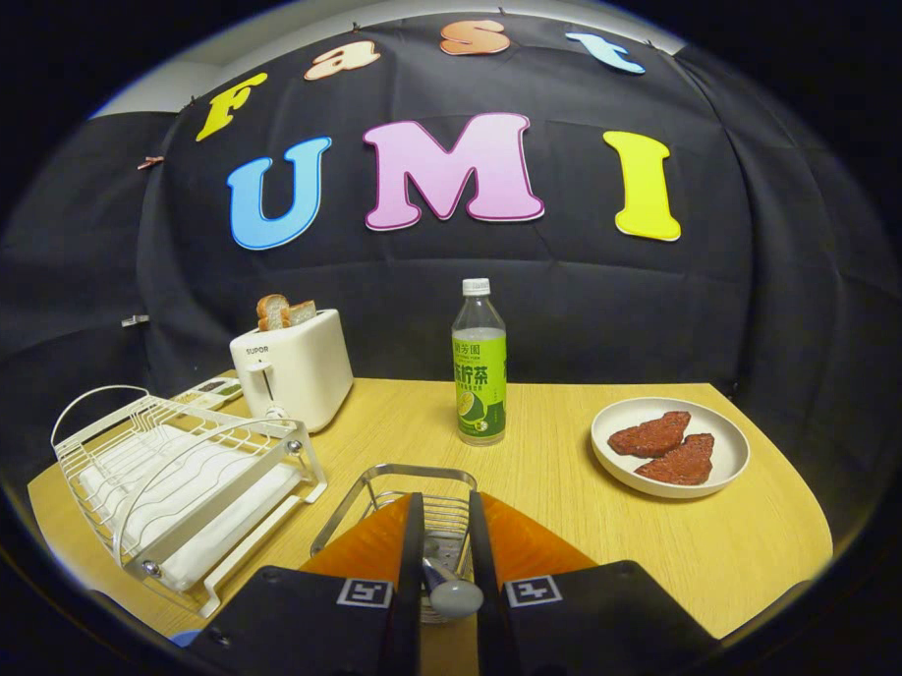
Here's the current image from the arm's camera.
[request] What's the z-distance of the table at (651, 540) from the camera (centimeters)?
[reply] The depth of the table at (651, 540) is 18.9 cm.
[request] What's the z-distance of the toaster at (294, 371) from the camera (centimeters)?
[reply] The depth of the toaster at (294, 371) is 36.8 cm.
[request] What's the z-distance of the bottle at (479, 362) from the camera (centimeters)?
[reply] The depth of the bottle at (479, 362) is 33.1 cm.
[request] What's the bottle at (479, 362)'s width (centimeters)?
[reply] The physical width of the bottle at (479, 362) comes out to 5.7 cm.
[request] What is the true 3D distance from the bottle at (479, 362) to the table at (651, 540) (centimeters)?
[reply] The distance separating the bottle at (479, 362) and the table at (651, 540) is roughly 26.3 cm.
